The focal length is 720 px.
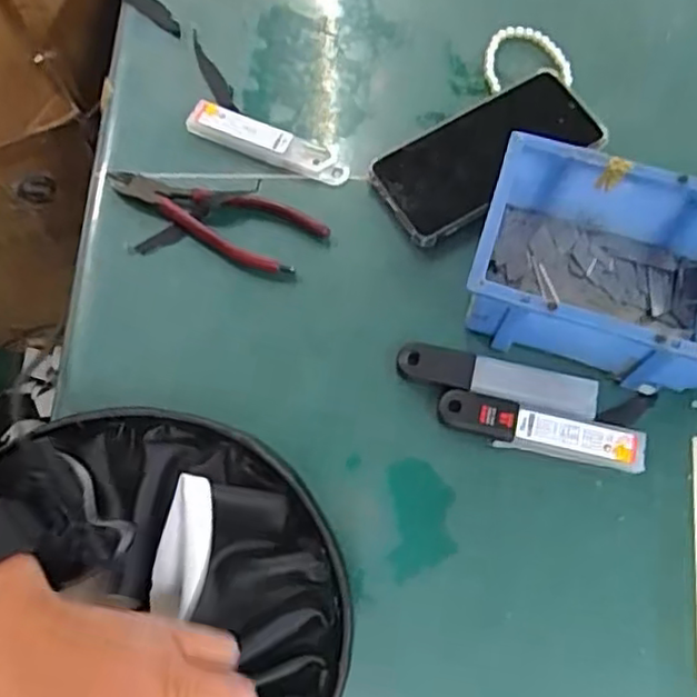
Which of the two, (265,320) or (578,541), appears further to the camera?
(265,320)

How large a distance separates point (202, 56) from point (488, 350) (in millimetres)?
333

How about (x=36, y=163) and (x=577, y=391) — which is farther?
(x=36, y=163)

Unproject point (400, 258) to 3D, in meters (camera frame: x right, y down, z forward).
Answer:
(0.037, -0.064, 0.514)

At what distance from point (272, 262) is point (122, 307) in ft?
0.359

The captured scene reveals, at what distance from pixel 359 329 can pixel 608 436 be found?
175mm

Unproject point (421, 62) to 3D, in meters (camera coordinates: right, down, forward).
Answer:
(0.060, -0.233, 0.590)

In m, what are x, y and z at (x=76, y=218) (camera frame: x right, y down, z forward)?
(-0.331, -0.158, 0.875)

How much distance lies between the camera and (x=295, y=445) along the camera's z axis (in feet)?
1.531

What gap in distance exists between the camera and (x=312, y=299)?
506 millimetres

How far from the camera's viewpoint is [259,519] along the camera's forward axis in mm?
386

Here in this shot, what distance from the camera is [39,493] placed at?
0.338 metres

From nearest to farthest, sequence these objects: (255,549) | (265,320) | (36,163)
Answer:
(255,549)
(265,320)
(36,163)

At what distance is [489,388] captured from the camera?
1.532 feet

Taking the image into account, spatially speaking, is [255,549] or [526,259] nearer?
[255,549]

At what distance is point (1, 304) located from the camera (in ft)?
3.112

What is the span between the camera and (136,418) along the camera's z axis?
0.404 meters

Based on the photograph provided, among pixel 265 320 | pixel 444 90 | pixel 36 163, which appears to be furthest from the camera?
pixel 36 163

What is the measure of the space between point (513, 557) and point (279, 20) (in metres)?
0.455

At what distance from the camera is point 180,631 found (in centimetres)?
32.0

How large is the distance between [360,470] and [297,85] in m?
0.313

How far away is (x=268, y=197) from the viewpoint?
530mm

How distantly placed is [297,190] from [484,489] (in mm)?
252
